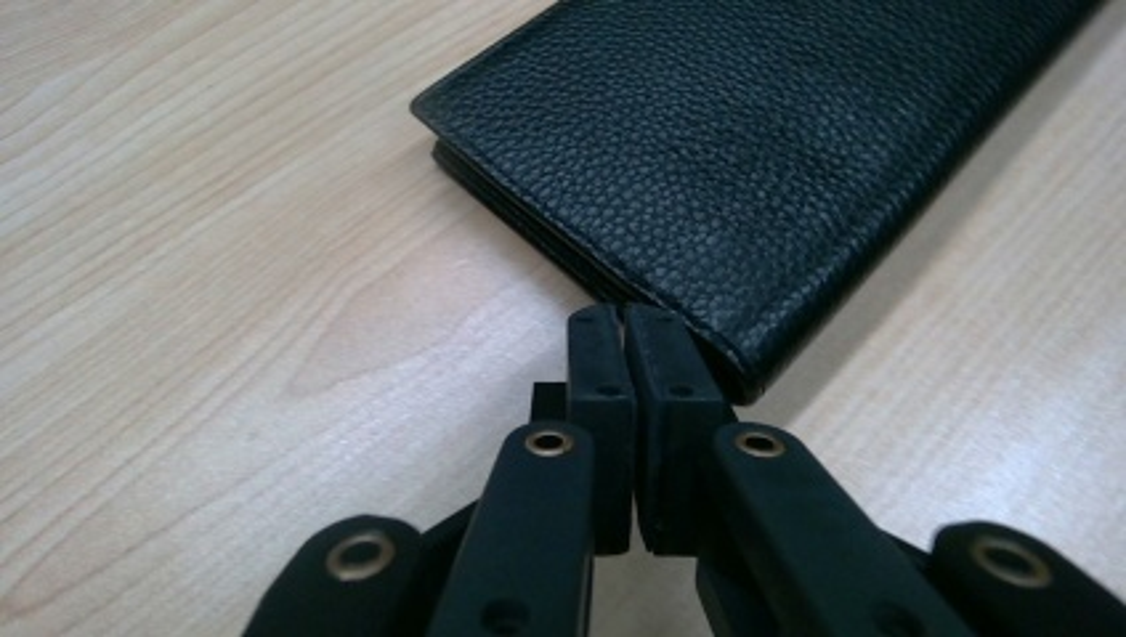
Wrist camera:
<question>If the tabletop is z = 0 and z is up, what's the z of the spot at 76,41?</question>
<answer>Its height is 0 millimeters.</answer>
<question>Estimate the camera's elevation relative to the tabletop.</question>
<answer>It's 109 millimeters up.</answer>
